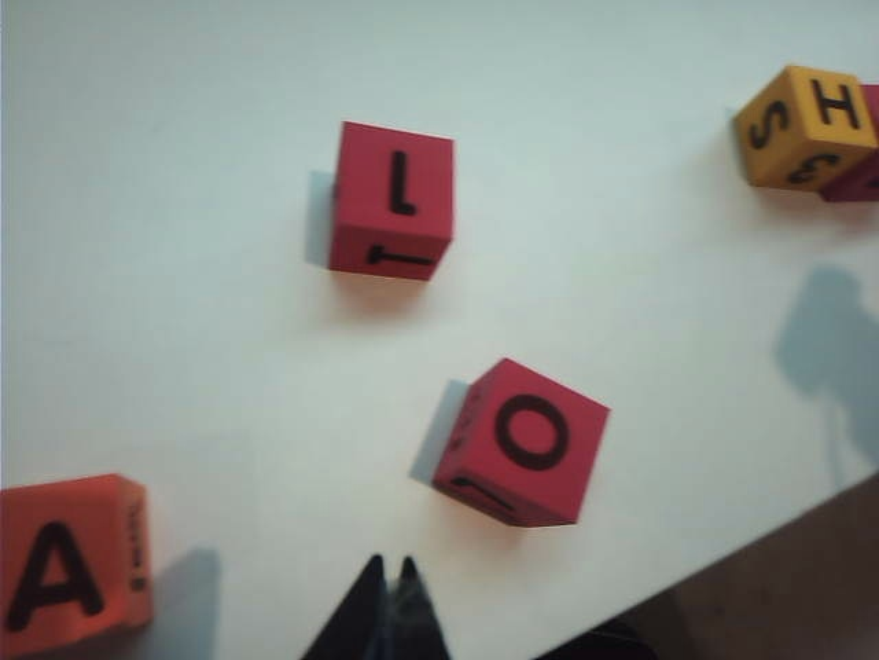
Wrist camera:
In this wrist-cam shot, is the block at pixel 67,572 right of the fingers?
no
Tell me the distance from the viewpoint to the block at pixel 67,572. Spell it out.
nineteen centimetres
